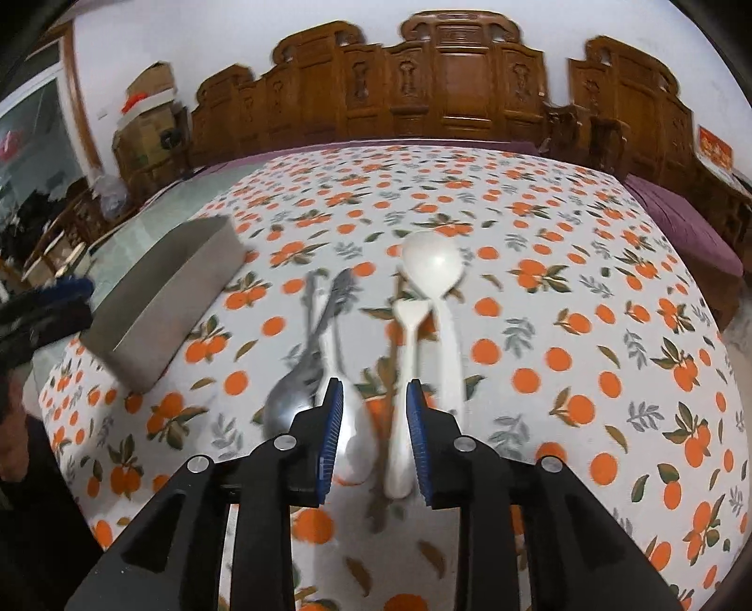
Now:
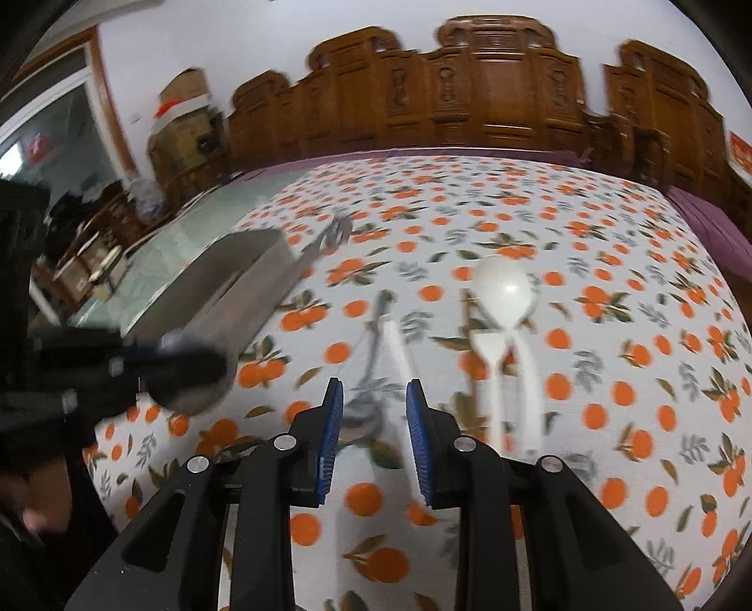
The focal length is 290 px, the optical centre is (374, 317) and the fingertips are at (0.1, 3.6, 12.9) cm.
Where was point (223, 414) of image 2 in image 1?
[171, 389]
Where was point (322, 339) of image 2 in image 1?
[260, 314]
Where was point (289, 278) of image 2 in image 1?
[235, 263]
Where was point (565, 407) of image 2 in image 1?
[491, 371]
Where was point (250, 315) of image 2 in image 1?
[197, 298]
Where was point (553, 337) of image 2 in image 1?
[482, 305]
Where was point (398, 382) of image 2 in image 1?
[326, 350]
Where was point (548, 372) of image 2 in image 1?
[475, 338]
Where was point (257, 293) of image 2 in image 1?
[204, 278]
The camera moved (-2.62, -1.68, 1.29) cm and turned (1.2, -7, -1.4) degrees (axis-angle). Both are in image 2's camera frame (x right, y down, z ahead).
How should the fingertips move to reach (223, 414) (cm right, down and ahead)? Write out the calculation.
Same point in image 1: (171, 389)
Lens distortion: significant, but it mostly cancels in the depth
With the camera's turn undone = (171, 389) rotated by (-1.2, 7, 1.4) degrees = (217, 386)
Parallax in y = 386 - 414 = -28 px
Pixels from centre = 386 - 317 = 69 px
Depth = (focal length * move down - pixels from centre * move ahead) / parallax = (290 * (-1.68) - 69 * 1.29) / (-28) = (-487.2 - 89.01) / (-28) = -576.21 / (-28) = 20.6 cm
Right of the camera ~ -12.4 cm
Down from the camera ~ 8.0 cm
Offset = (right, down, depth) - fingertips = (-12.4, 8.0, 20.6) - (0.1, 3.6, 12.9) = (-12.5, 4.4, 7.7) cm
If I closed now, would that point be between the fingertips? no
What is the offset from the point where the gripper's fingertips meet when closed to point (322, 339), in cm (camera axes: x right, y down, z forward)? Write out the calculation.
Same point in image 1: (260, 314)
Lens distortion: too large to triangulate
Depth ~ 23.8 cm
Right of the camera = (x - centre x) * depth / focal length = (322 - 374) * 23.8 / 290 = -4.3 cm
Down from the camera = (y - centre y) * depth / focal length = (339 - 317) * 23.8 / 290 = 1.8 cm
Offset = (right, down, depth) - fingertips = (-4.3, 1.8, 23.8) - (0.1, 3.6, 12.9) = (-4.4, -1.8, 10.9) cm
If I closed now, would that point be between the fingertips? no
